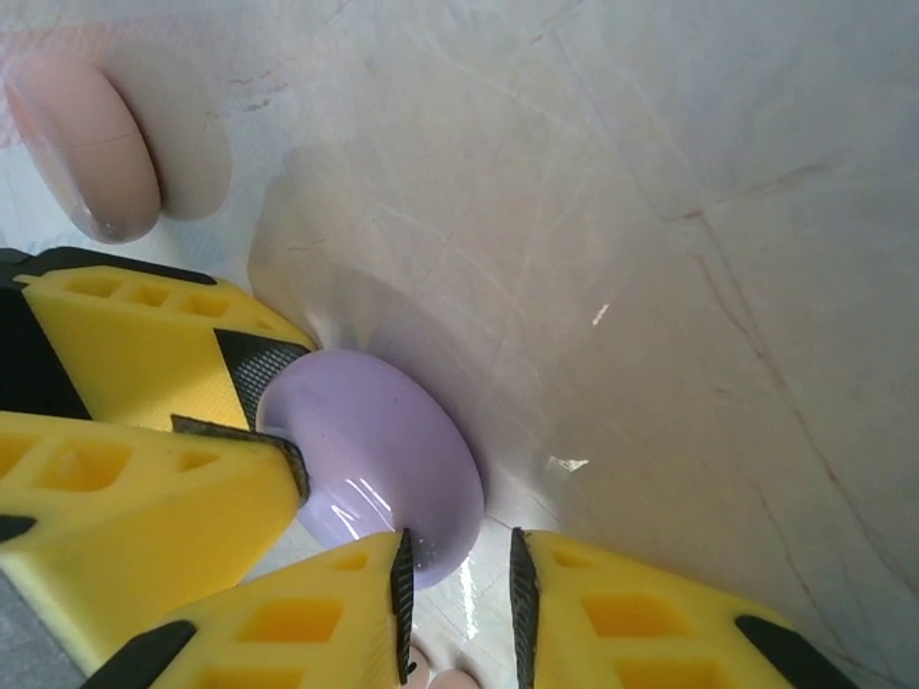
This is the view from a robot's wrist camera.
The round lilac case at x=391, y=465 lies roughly 2 cm from the fingertips.
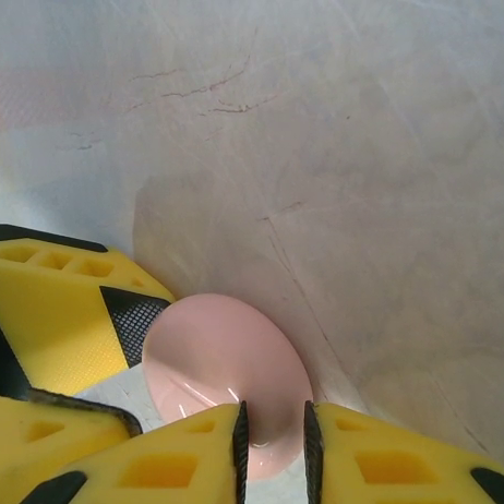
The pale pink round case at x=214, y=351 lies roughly 2 cm from the fingertips.
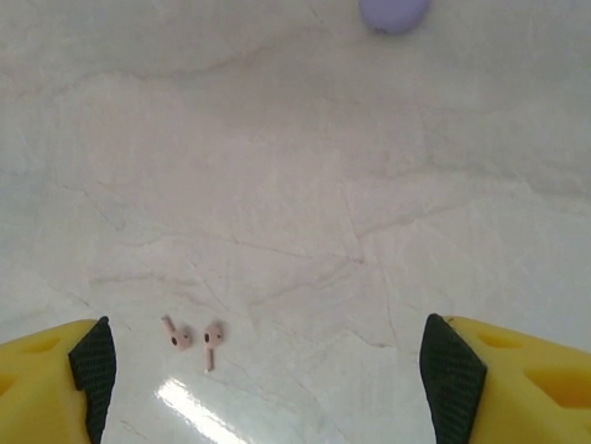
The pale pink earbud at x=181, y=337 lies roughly 29 cm from the fingertips.
